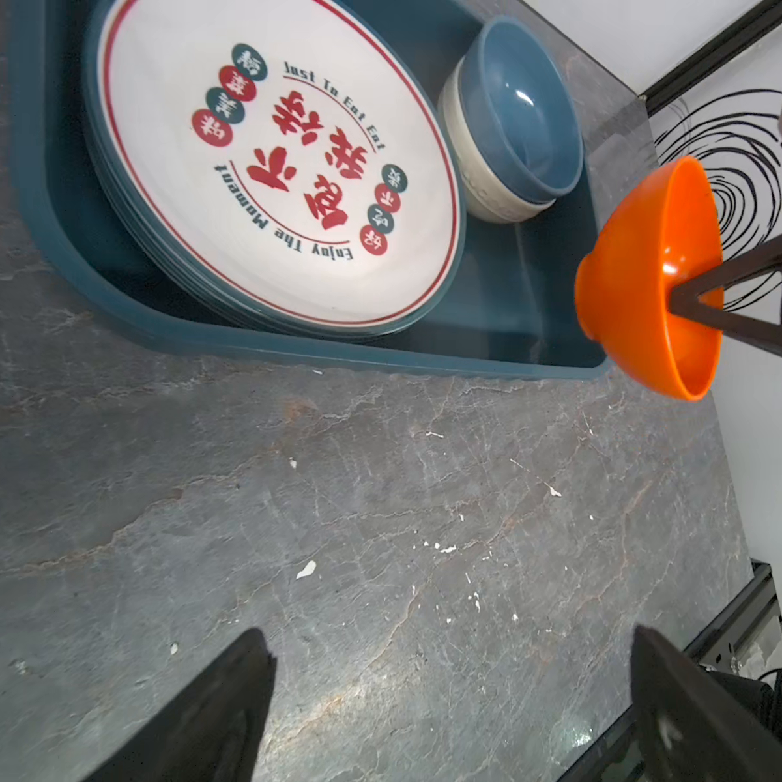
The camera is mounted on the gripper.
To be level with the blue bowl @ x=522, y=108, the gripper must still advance 34.8 cm.
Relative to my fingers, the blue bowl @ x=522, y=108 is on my right.
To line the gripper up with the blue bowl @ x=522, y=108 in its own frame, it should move 6.1 cm to the right and 12.5 cm up.
